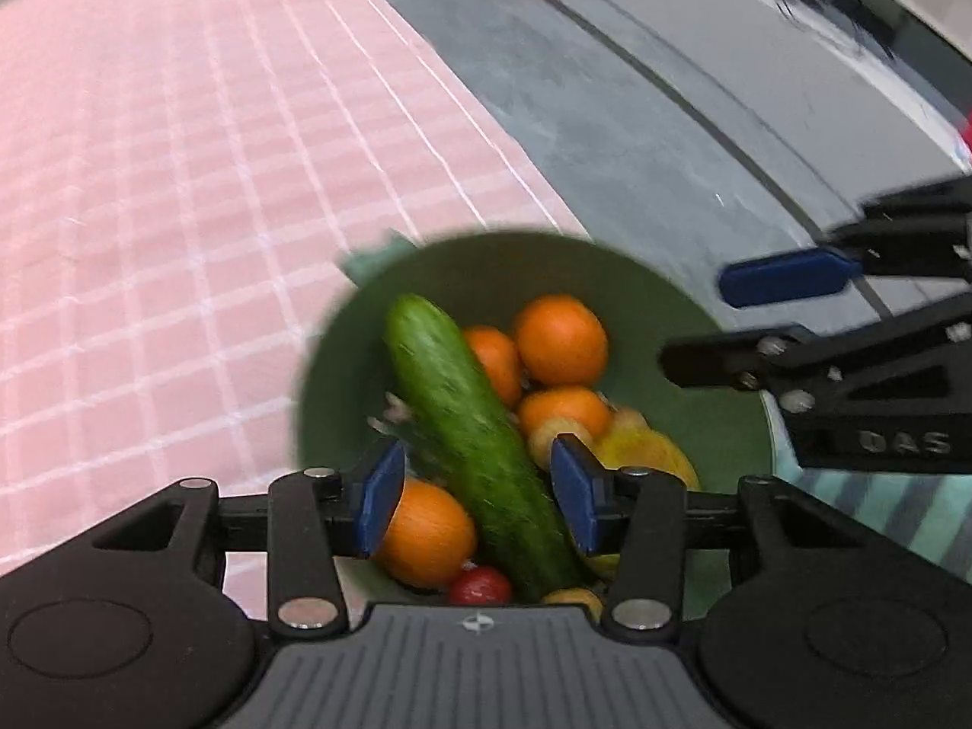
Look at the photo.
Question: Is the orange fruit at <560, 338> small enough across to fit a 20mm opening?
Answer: no

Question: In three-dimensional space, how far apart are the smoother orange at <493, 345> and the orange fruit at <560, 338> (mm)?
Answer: 32mm

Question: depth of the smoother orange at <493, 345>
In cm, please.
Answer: 26.8cm

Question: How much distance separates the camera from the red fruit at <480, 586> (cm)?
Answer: 21.0cm

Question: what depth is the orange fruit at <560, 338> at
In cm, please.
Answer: 26.1cm

